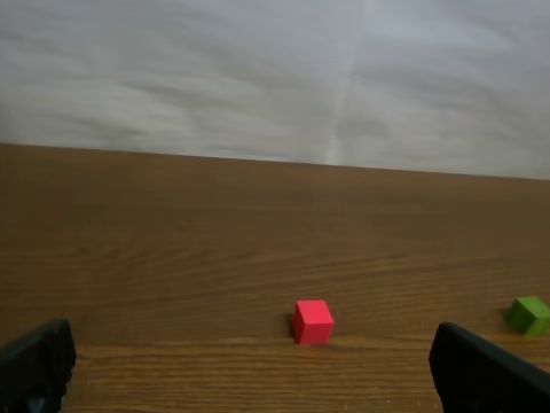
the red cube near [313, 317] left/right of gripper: right
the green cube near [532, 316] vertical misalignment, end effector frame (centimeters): 17.9 down
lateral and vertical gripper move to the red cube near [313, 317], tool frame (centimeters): 4.5 right, then 14.9 down
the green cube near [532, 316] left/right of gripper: right
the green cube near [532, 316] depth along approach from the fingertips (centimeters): 21.8
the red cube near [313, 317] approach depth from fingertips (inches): 6.8
